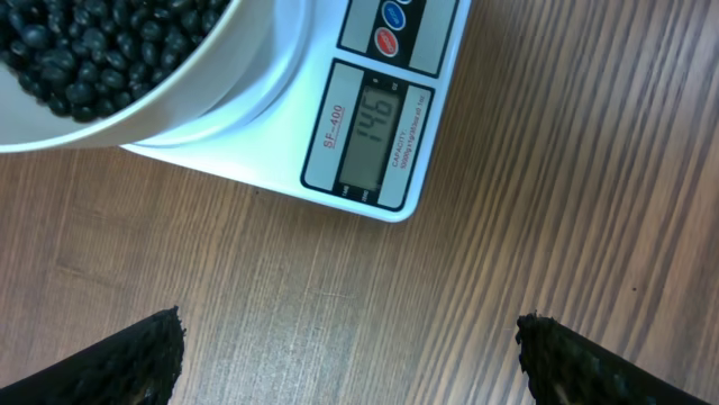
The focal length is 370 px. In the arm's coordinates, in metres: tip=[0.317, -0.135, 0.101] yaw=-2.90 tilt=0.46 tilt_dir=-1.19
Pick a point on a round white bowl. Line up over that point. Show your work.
Round white bowl: pixel (206, 77)
Spot straight below the gripper: (371, 263)
Gap right in the picture ≈ -0.051 m
Gap up in the picture ≈ 0.073 m
Picture right, in the arm's axes = (cos(yaw), sin(yaw)) = (cos(-2.90), sin(-2.90)) = (-0.971, -0.239)
Picture up, in the arm's axes = (-sin(yaw), cos(yaw)) = (0.239, -0.971)
Move = gap right × picture right + gap up × picture up = -0.051 × (-0.971, -0.239) + 0.073 × (0.239, -0.971) = (0.067, -0.059) m
New position = tip + move = (0.317, -0.135) + (0.067, -0.059) = (0.384, -0.194) m
Distance to move = √(0.067² + (-0.059)²) = 0.089 m
Lined up before the move (within 0.02 m)? 0.089 ≥ 0.02, so no
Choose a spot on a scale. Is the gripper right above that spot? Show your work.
Scale: pixel (318, 133)
Spot straight below the gripper: (371, 263)
Gap right in the picture ≈ -0.027 m
Gap up in the picture ≈ 0.069 m
Picture right, in the arm's axes = (cos(yaw), sin(yaw)) = (cos(-2.90), sin(-2.90)) = (-0.971, -0.239)
Picture up, in the arm's axes = (-sin(yaw), cos(yaw)) = (0.239, -0.971)
Move = gap right × picture right + gap up × picture up = -0.027 × (-0.971, -0.239) + 0.069 × (0.239, -0.971) = (0.043, -0.061) m
New position = tip + move = (0.317, -0.135) + (0.043, -0.061) = (0.360, -0.196) m
Distance to move = √(0.043² + (-0.061)²) = 0.075 m
Lined up (within 0.02 m)? 0.075 ≥ 0.02, so no
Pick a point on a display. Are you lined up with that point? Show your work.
Display: pixel (378, 108)
Spot straight below the gripper: (371, 263)
Gap right in the picture ≈ 0.003 m
Gap up in the picture ≈ 0.083 m
Picture right, in the arm's axes = (cos(yaw), sin(yaw)) = (cos(-2.90), sin(-2.90)) = (-0.971, -0.239)
Picture up, in the arm's axes = (-sin(yaw), cos(yaw)) = (0.239, -0.971)
Move = gap right × picture right + gap up × picture up = 0.003 × (-0.971, -0.239) + 0.083 × (0.239, -0.971) = (0.017, -0.081) m
New position = tip + move = (0.317, -0.135) + (0.017, -0.081) = (0.334, -0.216) m
Distance to move = √(0.017² + (-0.081)²) = 0.083 m
Lined up (within 0.02 m)? 0.083 ≥ 0.02, so no
